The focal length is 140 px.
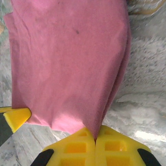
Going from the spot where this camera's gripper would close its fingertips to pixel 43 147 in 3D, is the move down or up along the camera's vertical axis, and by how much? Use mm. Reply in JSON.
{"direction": "down", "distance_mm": 116}

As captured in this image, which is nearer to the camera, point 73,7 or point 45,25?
point 73,7

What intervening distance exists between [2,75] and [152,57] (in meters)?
0.53

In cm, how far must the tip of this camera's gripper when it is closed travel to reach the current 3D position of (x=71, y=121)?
6.5

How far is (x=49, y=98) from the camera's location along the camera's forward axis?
0.20 meters

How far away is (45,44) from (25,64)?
3.12 inches

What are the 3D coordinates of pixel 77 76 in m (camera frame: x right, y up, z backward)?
(-0.006, 0.007, -0.146)

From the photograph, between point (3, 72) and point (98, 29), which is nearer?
point (98, 29)

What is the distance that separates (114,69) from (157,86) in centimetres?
3.3

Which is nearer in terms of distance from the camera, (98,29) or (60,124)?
(98,29)

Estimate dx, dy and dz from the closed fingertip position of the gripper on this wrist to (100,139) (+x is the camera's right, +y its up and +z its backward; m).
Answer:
(0.001, 0.005, 0.020)

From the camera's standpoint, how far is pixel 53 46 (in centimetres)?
17.2

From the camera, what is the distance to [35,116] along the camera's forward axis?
23.5cm

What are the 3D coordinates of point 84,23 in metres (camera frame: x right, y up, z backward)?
(0.002, 0.054, -0.124)

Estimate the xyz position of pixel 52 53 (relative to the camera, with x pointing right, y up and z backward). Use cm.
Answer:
(-3.9, 3.7, -17.6)

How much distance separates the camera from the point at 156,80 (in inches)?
3.64

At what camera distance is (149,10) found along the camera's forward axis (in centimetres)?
8.7

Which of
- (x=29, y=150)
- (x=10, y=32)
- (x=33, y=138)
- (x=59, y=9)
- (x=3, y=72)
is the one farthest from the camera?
(x=3, y=72)

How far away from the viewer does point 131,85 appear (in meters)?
0.11

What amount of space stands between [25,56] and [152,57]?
212 millimetres

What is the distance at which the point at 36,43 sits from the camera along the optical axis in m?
0.20

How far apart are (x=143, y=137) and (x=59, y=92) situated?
0.362ft

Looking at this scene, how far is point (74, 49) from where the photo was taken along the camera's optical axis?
0.467 ft

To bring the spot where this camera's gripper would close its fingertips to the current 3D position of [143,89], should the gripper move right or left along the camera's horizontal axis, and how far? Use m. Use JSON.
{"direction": "right", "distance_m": 0.038}

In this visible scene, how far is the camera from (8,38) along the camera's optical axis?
353 millimetres

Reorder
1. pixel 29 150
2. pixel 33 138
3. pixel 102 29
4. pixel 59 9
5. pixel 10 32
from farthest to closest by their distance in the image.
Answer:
pixel 29 150, pixel 33 138, pixel 10 32, pixel 59 9, pixel 102 29

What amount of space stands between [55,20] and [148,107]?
0.14 metres
